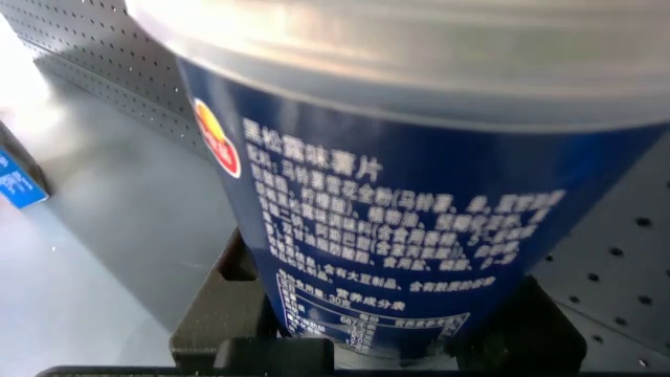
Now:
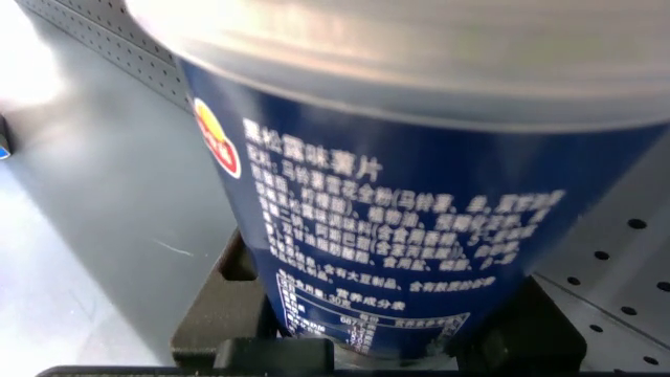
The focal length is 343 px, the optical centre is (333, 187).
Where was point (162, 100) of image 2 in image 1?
[172, 143]
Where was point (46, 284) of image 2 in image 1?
[89, 300]
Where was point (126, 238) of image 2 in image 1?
[151, 260]
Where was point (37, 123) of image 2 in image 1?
[66, 169]
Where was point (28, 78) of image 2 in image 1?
[55, 131]
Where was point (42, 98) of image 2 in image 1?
[68, 149]
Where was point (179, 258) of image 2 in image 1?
[196, 272]
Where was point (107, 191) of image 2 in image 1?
[131, 223]
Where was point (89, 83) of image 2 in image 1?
[108, 133]
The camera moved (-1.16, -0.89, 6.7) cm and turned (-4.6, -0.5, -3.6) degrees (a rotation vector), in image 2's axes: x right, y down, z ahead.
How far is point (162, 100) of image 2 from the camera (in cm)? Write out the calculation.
Same point in image 1: (172, 143)
Lens distortion: small
With the camera's turn undone = (172, 143) rotated by (4.6, 0.5, 3.6) degrees = (177, 105)
Shift in x = 177 - 162 = 15 px
Pixels from centre = 177 - 333 = -156 px
Depth = (focal length × move right - pixels from centre × move ahead) / shift = (343 × (-1.16) - (-156) × 6.7) / 15 = (-397.88 - (-1045.2)) / 15 = 647.32 / 15 = 43.2 cm
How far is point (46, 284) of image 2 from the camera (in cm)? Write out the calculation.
Same point in image 1: (89, 300)
Lens distortion: small
With the camera's turn undone = (89, 300) rotated by (4.6, 0.5, 3.6) degrees = (93, 255)
Shift in x = 93 - 46 = 47 px
Pixels from centre = 93 - 333 = -240 px
Depth = (focal length × move right - pixels from centre × move ahead) / shift = (343 × (-1.16) - (-240) × 6.7) / 47 = (-397.88 - (-1608)) / 47 = 1210.12 / 47 = 25.7 cm
